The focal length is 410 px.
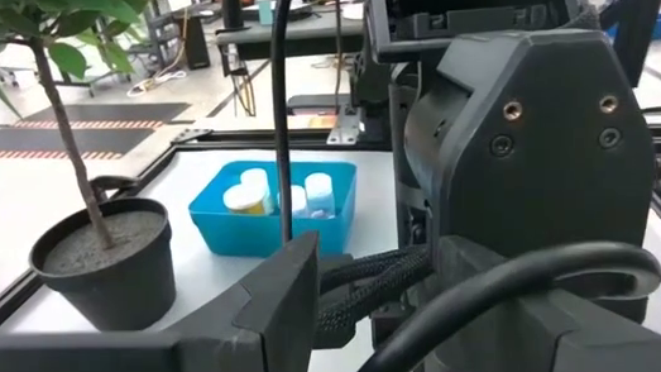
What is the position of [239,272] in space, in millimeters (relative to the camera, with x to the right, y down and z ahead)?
(-104, 99, 475)

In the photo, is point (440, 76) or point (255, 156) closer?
point (440, 76)

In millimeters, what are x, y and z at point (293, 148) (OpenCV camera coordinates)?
(-64, -66, 722)

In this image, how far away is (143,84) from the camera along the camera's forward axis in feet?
13.67

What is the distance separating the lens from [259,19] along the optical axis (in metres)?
1.01

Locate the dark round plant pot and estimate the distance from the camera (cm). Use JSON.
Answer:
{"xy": [105, 261], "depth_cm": 37.9}

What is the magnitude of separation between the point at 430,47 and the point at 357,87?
493 millimetres

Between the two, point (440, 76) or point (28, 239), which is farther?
point (28, 239)

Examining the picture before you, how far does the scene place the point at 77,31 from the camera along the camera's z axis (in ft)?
0.90

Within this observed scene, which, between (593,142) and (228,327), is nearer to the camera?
(228,327)

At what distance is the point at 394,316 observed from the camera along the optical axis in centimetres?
20.9

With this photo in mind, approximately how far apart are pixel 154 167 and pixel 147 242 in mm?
346

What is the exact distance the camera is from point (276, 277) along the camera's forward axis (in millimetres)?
78

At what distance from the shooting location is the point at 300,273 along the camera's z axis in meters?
0.08

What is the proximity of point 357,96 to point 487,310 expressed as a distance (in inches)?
22.93

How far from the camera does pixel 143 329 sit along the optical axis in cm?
41.5

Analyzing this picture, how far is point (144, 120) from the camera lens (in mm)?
3327

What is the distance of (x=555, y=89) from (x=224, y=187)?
0.49m
